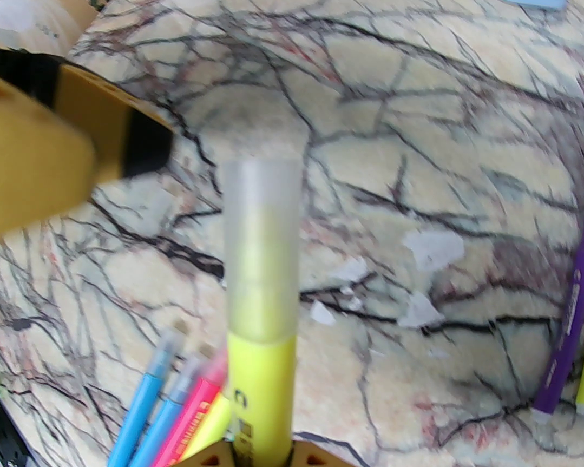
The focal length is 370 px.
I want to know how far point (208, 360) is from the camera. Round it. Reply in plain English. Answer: Estimated at 21 cm.
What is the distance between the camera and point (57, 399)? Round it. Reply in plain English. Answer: Around 25 cm.
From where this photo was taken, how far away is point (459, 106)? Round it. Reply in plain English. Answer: Close to 21 cm.
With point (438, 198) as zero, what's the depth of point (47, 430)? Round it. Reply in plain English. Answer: Depth difference is 5 cm.
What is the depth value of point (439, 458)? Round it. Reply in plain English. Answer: 16 cm from the camera.
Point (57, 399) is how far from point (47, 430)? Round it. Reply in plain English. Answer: I'd say 4 cm.
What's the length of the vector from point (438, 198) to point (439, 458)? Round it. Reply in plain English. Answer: Close to 15 cm.
